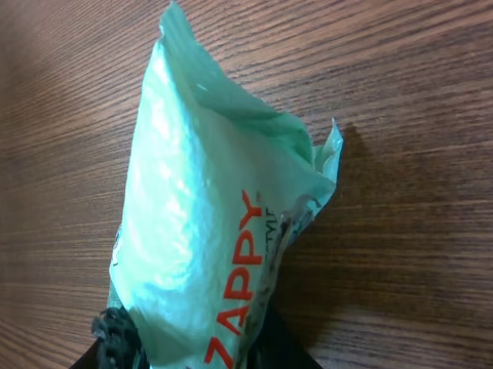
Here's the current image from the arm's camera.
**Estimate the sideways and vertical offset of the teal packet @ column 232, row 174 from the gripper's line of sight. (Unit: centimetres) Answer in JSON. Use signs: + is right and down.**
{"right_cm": 0.8, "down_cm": -4.4}

